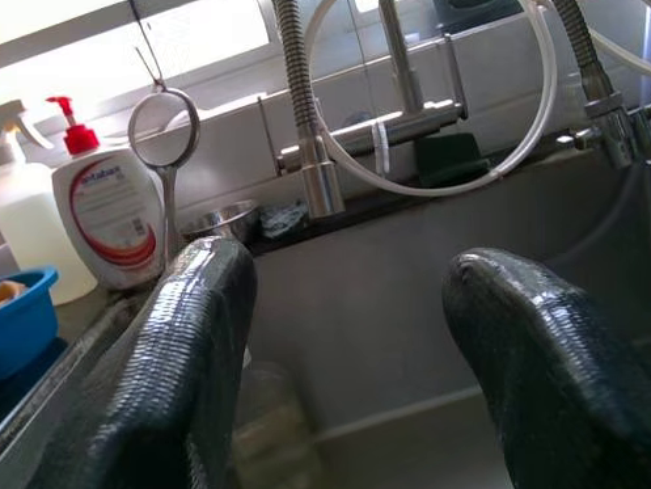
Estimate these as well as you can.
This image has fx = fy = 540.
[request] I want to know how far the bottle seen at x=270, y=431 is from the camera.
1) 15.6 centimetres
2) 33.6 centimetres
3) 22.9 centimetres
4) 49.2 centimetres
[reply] 4)
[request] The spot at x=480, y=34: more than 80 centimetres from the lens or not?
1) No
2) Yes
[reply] 1)
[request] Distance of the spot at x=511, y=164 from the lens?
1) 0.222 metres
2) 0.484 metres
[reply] 2)
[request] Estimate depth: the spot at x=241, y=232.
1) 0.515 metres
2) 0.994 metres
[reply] 1)
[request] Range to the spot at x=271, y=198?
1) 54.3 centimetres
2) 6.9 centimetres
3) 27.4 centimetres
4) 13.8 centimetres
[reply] 1)
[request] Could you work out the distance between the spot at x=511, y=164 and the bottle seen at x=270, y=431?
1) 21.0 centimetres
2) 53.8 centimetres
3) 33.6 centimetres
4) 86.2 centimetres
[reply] 3)
